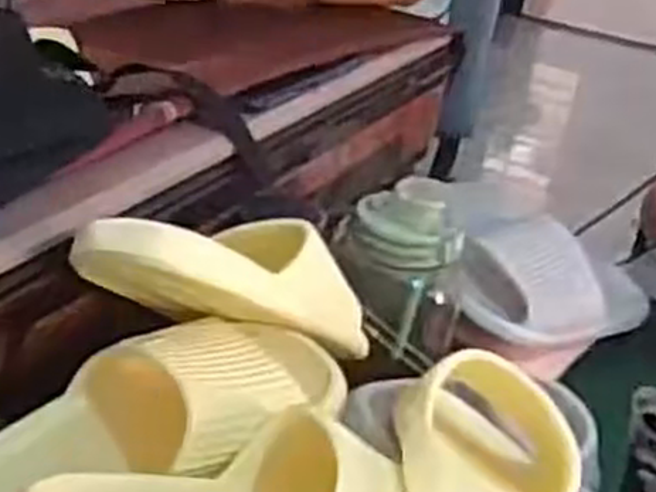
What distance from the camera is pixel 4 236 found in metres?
0.53

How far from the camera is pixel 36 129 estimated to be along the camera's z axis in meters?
0.60

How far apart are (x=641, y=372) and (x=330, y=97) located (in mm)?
465

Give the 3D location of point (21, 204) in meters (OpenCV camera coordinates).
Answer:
(-0.169, -0.023, 0.549)

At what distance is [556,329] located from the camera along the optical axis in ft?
2.95

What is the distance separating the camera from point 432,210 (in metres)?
0.76

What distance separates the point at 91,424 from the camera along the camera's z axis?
54.9cm

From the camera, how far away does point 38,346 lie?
570 mm

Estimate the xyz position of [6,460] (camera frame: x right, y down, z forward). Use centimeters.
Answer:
(-16.9, 11.2, 52.1)

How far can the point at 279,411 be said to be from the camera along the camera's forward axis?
20.70 inches

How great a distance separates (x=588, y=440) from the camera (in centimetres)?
71.1

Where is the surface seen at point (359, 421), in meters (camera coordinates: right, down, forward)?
(0.016, 0.103, 0.613)

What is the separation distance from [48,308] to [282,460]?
6.07 inches

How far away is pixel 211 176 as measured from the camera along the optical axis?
0.69 m
